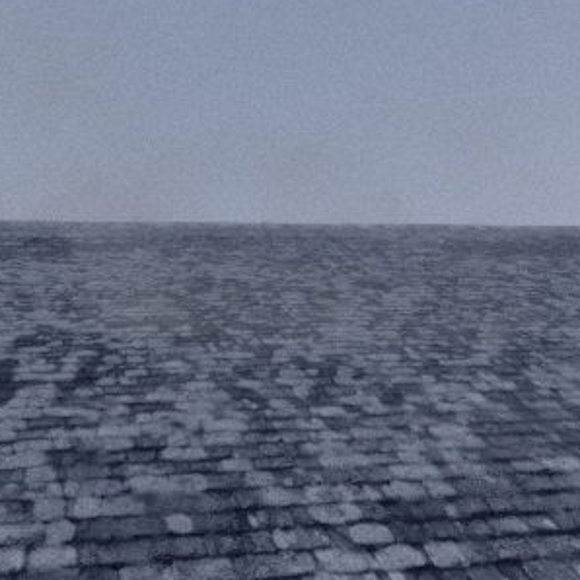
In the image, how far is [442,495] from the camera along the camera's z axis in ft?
18.2

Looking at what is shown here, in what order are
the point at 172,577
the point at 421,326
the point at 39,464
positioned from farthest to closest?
the point at 421,326 > the point at 39,464 > the point at 172,577

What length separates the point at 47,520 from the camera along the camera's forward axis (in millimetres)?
4332

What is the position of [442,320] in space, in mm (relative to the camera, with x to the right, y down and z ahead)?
(1940, 446, 8951)

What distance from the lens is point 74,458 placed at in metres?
5.02

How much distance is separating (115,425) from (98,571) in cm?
169

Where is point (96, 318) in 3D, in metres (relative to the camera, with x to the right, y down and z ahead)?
(-2.48, 0.37, 7.63)

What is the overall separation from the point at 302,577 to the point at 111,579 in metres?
1.35

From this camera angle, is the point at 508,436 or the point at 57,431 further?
the point at 508,436

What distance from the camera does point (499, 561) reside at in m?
4.97

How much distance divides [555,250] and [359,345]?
21.1 ft

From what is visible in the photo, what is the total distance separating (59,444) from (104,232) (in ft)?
20.0

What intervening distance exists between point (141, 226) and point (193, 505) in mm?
7048

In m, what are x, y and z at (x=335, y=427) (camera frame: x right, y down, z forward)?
(0.40, 1.35, 6.17)

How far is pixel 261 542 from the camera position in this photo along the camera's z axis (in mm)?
4620

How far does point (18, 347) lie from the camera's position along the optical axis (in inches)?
262

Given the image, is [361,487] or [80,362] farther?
[80,362]

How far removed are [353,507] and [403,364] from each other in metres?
2.65

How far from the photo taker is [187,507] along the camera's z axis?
4.78m

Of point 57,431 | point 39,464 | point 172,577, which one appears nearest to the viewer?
point 172,577

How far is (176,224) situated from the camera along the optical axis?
11.2 metres

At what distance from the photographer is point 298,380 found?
22.5 ft
